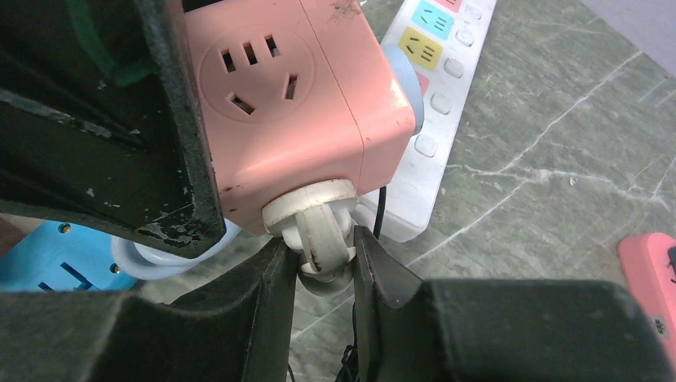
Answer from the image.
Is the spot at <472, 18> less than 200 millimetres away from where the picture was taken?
No.
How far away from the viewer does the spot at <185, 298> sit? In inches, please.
Looks like 2.9 inches.
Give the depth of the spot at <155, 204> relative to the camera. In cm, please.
It's about 7.6 centimetres away.
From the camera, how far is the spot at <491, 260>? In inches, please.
The spot at <491, 260> sits about 10.8 inches away.
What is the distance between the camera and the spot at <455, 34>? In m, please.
It's 0.289 metres away.
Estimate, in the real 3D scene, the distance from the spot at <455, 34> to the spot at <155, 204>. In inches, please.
11.2 inches
